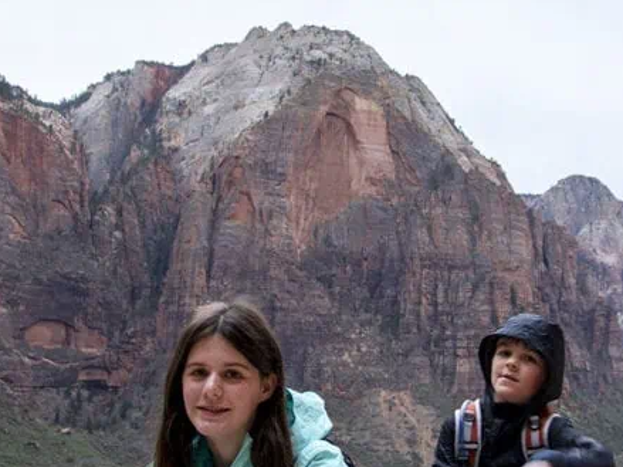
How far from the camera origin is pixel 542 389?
338 cm

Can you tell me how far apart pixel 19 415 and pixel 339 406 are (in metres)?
26.0

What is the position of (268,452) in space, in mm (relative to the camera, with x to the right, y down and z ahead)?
(-121, 659, 2635)

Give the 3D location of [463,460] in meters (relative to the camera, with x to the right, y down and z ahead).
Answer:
(0.62, 0.92, 3.46)

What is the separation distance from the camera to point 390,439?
228 feet

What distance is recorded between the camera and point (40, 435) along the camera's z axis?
207ft

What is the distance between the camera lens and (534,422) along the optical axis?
335 cm

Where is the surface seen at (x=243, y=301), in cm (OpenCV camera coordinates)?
(-22, 22, 286)

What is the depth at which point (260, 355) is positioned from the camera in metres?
2.74

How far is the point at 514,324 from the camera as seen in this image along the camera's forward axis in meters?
3.38

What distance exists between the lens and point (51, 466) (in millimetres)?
56026

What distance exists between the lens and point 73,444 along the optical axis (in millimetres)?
65441

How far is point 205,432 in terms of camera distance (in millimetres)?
2684
